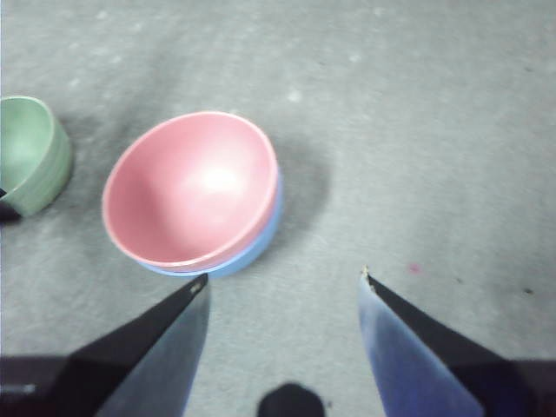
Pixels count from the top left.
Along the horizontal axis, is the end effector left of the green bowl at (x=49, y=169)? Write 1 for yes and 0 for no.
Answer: 0
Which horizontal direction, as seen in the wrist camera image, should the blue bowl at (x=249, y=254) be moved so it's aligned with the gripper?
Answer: right
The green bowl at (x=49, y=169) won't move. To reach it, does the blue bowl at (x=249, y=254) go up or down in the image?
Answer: up
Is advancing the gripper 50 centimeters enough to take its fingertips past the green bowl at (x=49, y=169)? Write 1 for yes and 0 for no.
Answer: 1
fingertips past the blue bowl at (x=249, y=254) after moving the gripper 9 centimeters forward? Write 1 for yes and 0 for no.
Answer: 0
